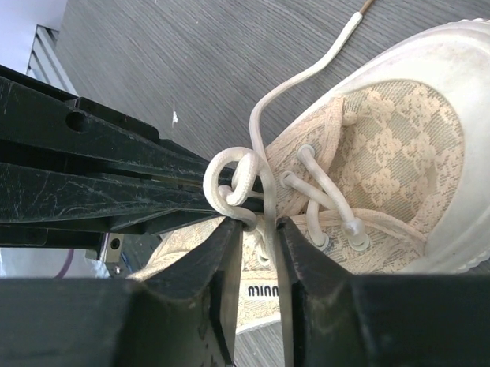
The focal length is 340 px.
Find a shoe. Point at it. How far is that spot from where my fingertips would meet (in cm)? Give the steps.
Where the fingertips would meet: pixel (257, 223), depth ~ 14.9 cm
Shoe: pixel (435, 144), depth ~ 12.5 cm
Forward = object depth - fingertip depth = 12.5 - 14.9 = -2.4 cm
Right of the fingertips ~ 6.5 cm
Down from the fingertips ~ -3.2 cm
Distance = sqrt(forward**2 + right**2 + down**2) = sqrt((-2.4)**2 + 6.5**2 + (-3.2)**2) = 7.6 cm
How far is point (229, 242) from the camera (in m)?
0.109
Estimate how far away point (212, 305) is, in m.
0.066
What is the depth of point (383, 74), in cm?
13.2
